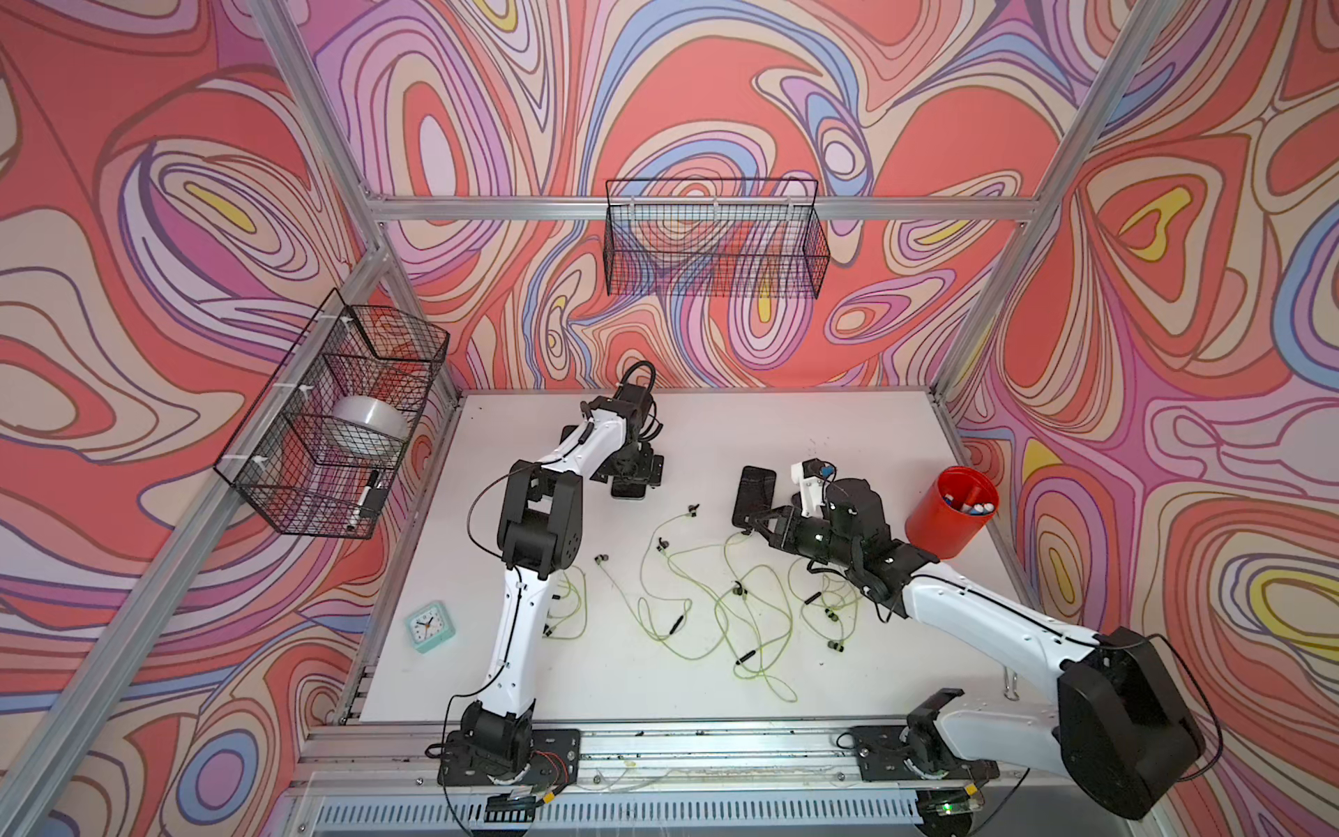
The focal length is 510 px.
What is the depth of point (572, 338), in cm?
115.3
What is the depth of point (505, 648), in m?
0.647
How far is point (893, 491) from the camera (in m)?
1.075
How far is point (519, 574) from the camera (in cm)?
64.2
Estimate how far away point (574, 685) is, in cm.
86.1
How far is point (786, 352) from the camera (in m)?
1.191
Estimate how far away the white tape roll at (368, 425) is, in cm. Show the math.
Opposite edges: (359, 451), (378, 399)
True size ≈ 8.4 cm
Apparent size = √((378 − 359)² + (451 − 399)²) = 55 px
Depth = focal length × true size / apparent size = 510 × 8.4 / 55 = 77.9 cm
